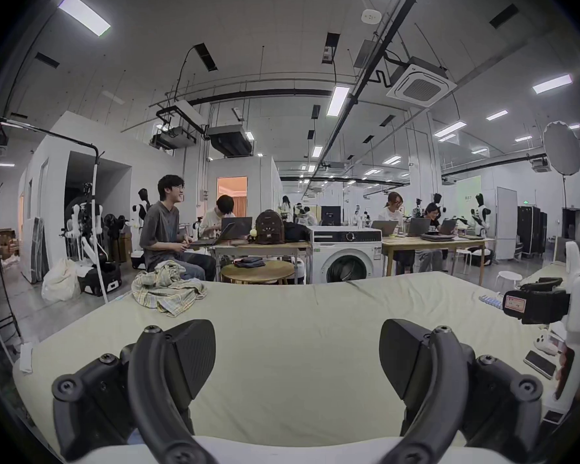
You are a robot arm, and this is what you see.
Prompt: How far does pixel (265, 100) lie from the point of view of this shot in feet? No need to be exact. Number only.
Response: 18

Prompt: Which one is closer up, pixel (316, 103) or pixel (211, 264)?
Response: pixel (211, 264)

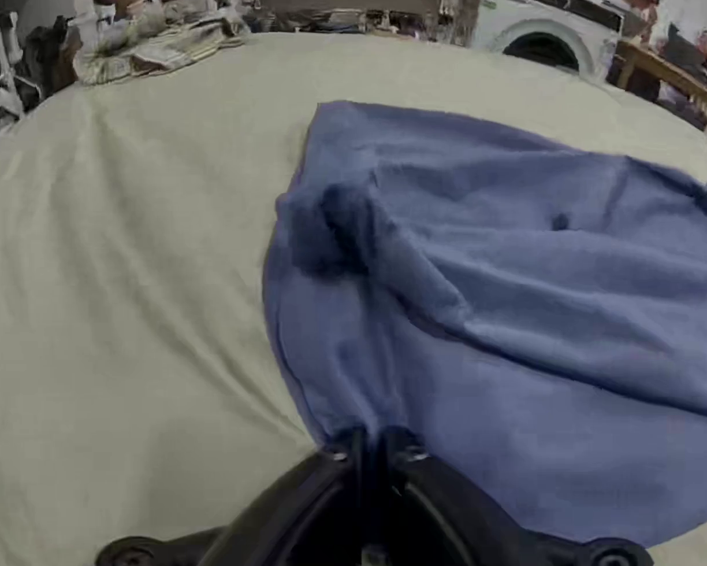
Prompt: How far does pixel (624, 152) lie from the point of view of this shot in feet? No need to be exact. Number only.
Response: 1

Prompt: Which one is closer up, pixel (335, 368) or pixel (155, 518)?
Response: pixel (155, 518)

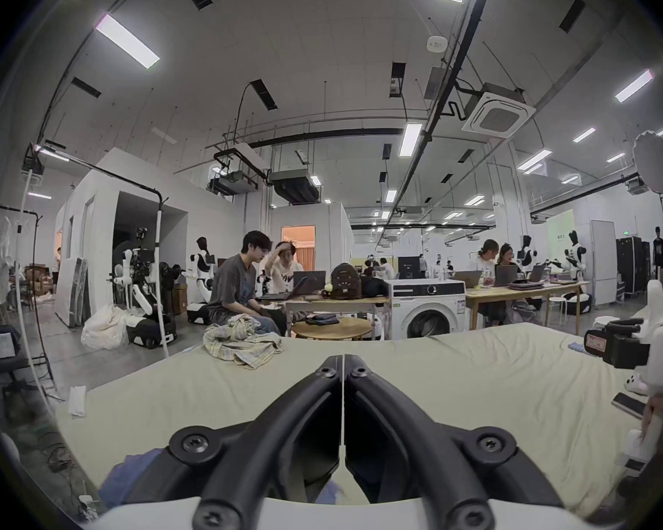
Prompt: How far does pixel (253, 115) lie from the point of view of this shot in feet? No need to be exact. Number only.
Response: 15

Prompt: Which one is closer up, pixel (317, 358) or pixel (506, 213)?
Response: pixel (317, 358)

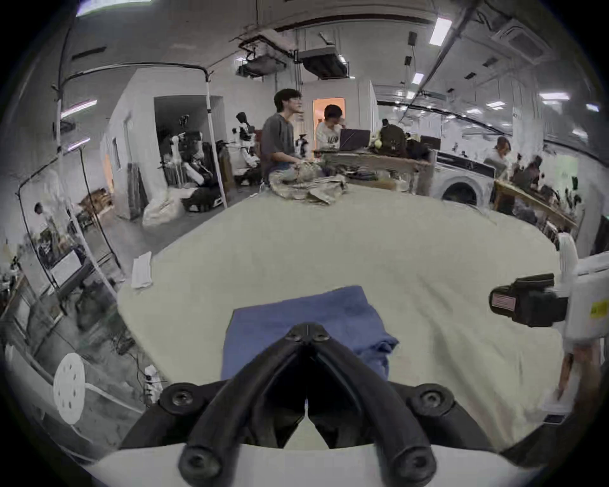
Prompt: How far does pixel (175, 205) lie from the point of view of this shot in feet? No need to be exact. Number only.
Response: 8

Prompt: Which one is closer up, pixel (422, 145) or pixel (212, 239)?
Response: pixel (212, 239)

